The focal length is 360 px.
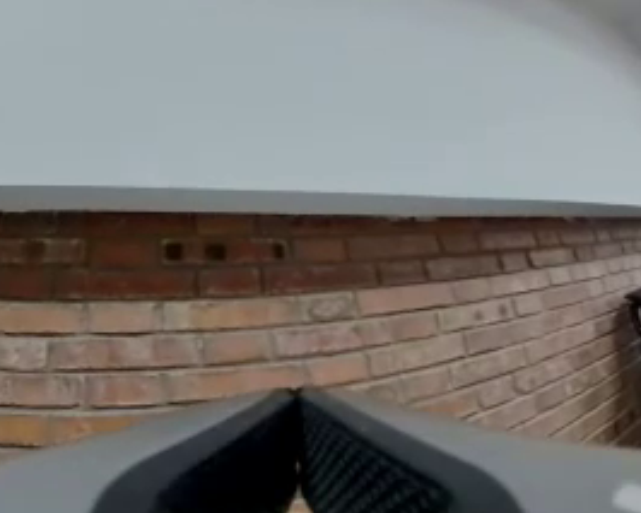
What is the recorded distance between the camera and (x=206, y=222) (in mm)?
631

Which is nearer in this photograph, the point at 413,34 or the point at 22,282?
the point at 22,282

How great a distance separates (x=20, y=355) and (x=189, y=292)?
293mm

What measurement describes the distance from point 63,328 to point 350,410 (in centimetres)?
56.8

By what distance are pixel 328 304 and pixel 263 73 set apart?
17.79 inches

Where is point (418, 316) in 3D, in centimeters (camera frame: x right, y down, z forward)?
(20.0, 12.5, 73.8)

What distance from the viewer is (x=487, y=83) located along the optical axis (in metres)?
0.899

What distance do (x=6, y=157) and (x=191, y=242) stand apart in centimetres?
33.1

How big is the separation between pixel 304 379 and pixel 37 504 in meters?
0.591

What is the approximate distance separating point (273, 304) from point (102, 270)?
11.81 inches

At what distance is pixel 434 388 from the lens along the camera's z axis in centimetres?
69.9

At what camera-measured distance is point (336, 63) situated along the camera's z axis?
0.692m

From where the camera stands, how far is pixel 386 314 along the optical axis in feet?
2.341

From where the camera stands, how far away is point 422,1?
94.1cm

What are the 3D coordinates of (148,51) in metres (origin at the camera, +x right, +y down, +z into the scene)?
(-0.304, -0.364, 0.535)

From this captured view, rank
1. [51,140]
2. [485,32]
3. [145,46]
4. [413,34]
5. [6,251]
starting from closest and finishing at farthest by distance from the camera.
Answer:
[51,140] → [6,251] → [145,46] → [413,34] → [485,32]

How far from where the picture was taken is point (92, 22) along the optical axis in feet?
1.669

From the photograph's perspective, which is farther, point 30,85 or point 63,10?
point 63,10

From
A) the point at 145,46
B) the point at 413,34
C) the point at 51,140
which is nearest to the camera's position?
the point at 51,140

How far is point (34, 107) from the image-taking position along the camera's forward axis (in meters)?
0.428

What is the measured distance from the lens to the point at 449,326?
0.761 metres

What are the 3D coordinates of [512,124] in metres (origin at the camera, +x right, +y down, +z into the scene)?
(0.514, -0.338, 0.870)

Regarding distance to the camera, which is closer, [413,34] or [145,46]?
[145,46]
